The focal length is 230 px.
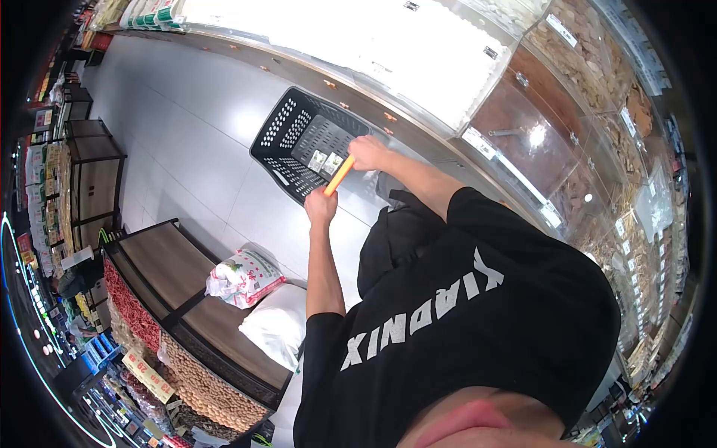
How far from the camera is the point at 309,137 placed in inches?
52.99

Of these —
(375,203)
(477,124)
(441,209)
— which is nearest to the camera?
(441,209)

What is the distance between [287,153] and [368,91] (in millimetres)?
778

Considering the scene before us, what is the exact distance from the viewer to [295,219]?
1.56m

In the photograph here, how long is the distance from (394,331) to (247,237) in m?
1.64

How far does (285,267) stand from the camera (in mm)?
1622

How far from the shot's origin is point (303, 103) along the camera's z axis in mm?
1066

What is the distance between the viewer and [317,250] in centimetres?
52.8

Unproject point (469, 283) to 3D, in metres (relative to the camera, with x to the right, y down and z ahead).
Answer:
(0.145, 0.075, 0.258)

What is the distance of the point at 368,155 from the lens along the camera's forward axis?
0.53 metres

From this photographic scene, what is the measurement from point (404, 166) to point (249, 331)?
1.35 m

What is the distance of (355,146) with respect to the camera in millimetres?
549

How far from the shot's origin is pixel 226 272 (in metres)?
1.34

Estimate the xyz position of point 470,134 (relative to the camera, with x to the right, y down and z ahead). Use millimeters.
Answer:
(298, -230, 503)

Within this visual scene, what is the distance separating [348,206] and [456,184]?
3.550ft

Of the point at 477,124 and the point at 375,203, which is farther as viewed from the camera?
the point at 375,203

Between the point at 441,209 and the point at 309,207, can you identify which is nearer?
the point at 441,209

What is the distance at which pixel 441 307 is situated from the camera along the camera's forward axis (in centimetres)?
25.1

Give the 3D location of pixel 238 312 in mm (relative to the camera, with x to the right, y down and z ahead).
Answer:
(-788, 603, 1331)

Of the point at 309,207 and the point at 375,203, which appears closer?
the point at 309,207

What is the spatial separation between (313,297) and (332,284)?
0.171 feet

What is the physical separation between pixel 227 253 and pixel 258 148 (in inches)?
44.51

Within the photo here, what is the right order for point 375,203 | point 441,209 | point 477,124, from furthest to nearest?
point 375,203
point 477,124
point 441,209
